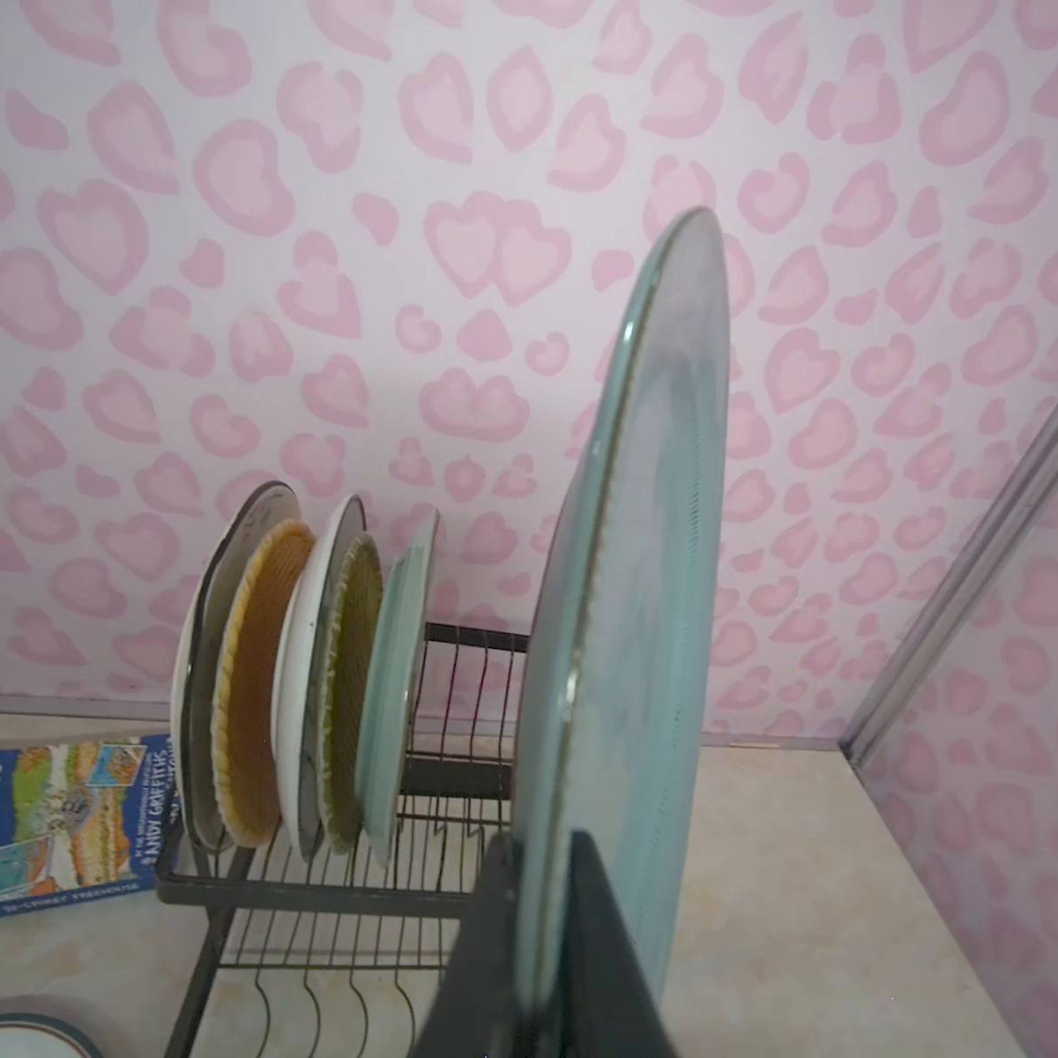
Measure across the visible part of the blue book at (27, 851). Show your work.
Actual size: about 14.4 cm
Edges: (9, 749), (38, 908)
Apparent size = sqrt((38 - 9)^2 + (908 - 749)^2) = 162 px
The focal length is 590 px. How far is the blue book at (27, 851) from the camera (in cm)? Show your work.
Distance from the camera = focal length * actual size / apparent size = 590 * 14.4 / 162 = 52.4 cm
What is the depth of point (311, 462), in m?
0.56
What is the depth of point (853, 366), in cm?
57.5
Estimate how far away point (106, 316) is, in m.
0.48
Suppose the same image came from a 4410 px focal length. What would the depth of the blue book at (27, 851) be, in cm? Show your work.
Distance from the camera = focal length * actual size / apparent size = 4410 * 14.4 / 162 = 392.0 cm
